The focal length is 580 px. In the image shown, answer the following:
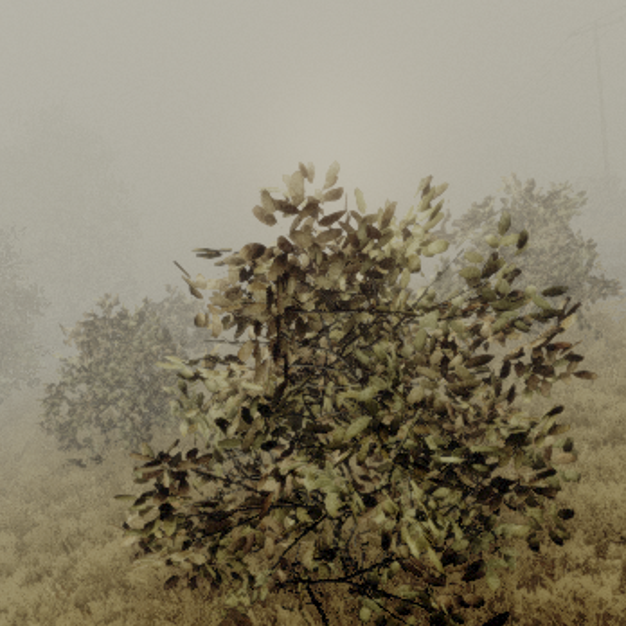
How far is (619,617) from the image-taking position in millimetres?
4508

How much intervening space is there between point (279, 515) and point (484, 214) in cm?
1055

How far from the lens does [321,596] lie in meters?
4.98

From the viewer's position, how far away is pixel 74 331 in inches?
456

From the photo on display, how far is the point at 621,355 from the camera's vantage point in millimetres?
11521

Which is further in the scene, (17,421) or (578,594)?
(17,421)

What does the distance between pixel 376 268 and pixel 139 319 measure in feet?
30.8

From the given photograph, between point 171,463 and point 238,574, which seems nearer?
point 171,463

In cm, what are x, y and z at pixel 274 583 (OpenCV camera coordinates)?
(-39, 280, 558)

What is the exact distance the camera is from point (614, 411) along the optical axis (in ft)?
28.0

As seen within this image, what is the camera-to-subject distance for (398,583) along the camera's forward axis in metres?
5.50

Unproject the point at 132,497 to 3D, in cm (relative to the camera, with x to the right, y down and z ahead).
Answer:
(-132, 135, 391)

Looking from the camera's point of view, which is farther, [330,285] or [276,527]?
[276,527]

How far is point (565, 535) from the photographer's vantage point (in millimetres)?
4649

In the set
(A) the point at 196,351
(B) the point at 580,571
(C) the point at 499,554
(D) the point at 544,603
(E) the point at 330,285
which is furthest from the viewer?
(A) the point at 196,351

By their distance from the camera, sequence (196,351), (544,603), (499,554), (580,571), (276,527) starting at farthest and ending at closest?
(196,351) → (499,554) → (580,571) → (544,603) → (276,527)

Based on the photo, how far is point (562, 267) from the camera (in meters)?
13.0

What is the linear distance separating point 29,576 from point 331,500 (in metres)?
6.40

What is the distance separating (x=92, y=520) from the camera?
8.48m

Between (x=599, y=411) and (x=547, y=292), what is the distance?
5.80 meters
